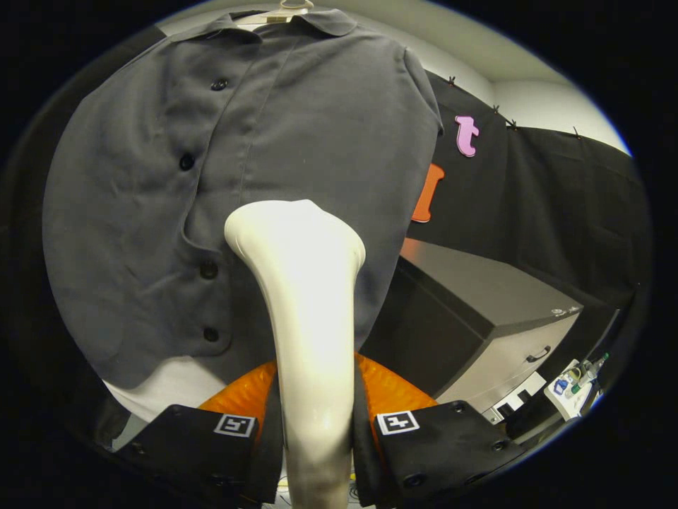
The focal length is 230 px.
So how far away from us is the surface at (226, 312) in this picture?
18.6cm
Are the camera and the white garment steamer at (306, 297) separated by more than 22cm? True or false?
false
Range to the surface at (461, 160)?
101.6cm
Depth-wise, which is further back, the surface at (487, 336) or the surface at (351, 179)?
the surface at (351, 179)
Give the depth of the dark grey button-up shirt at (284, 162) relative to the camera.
18.3cm
